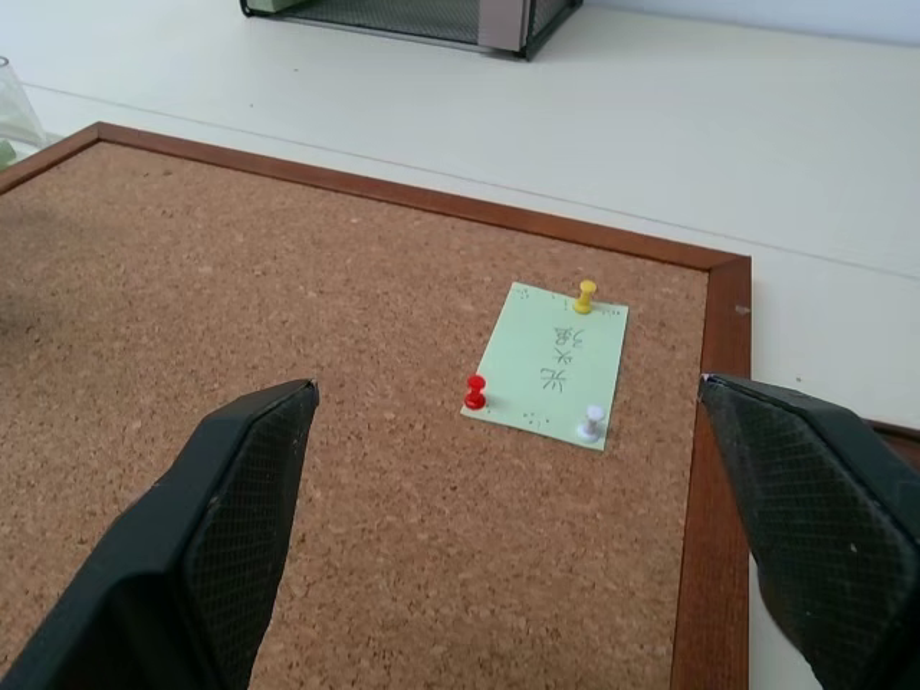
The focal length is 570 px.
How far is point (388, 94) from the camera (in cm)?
42.6
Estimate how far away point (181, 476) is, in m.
0.07
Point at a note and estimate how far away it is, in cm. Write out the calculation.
Position in the image: (554, 362)
Edge pixels: (484, 350), (617, 379)
Span in the image = sqrt((617 - 484)^2 + (379 - 350)^2) = 136 px
Actual span ≈ 5.1 cm
Distance from the camera = focal length * actual span / span in the image = 570 * 5.1 / 136 = 21.4 cm
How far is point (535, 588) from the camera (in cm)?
15.6
